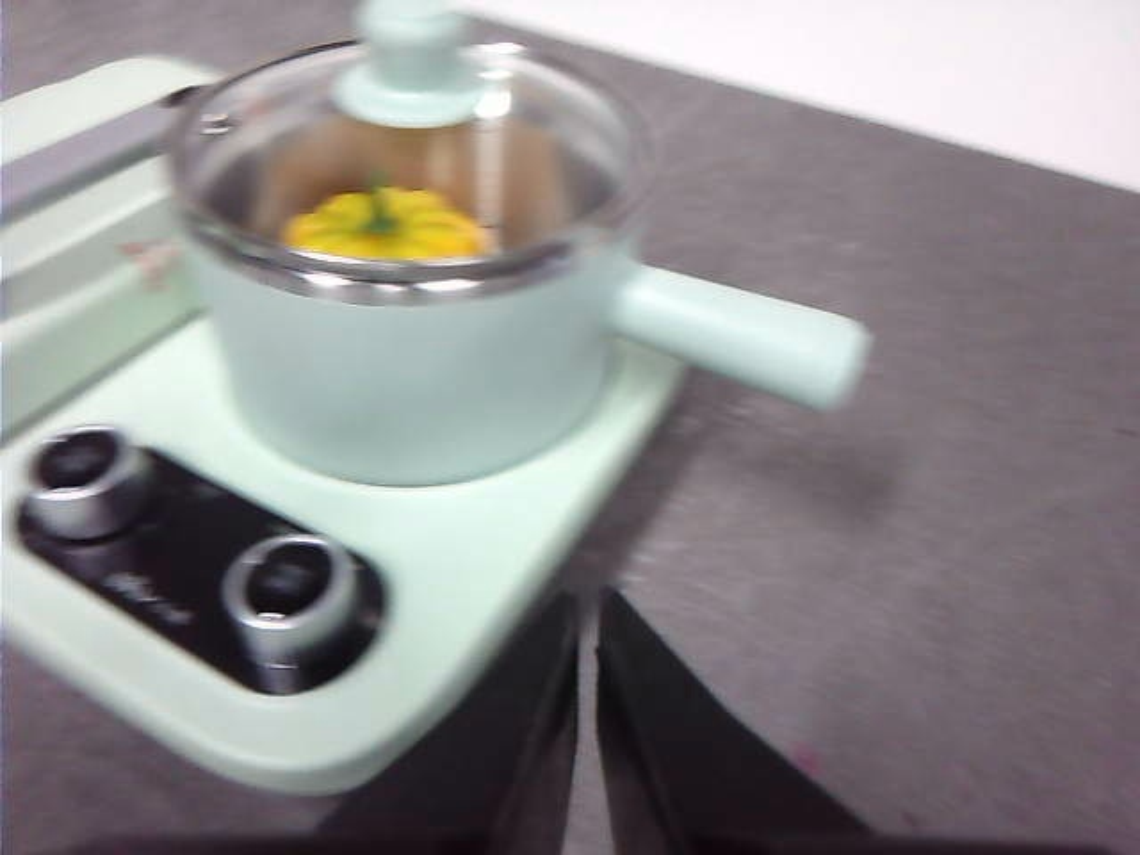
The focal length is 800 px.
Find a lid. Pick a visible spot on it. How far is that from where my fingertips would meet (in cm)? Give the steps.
Where the fingertips would meet: at (590, 618), depth ≈ 12.3 cm
Lid: at (271, 143), depth ≈ 28.8 cm
Ahead = object depth - fingertip depth = 28.8 - 12.3 = 16.5 cm
Right of the fingertips ≈ -11.3 cm
Down from the fingertips ≈ -13.0 cm
Total distance = √(ahead² + right² + down²) = √(16.5² + (-11.3)² + (-13.0)²) = 23.9 cm
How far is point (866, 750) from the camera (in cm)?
28.2
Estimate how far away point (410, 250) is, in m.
0.30
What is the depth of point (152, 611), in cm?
23.9
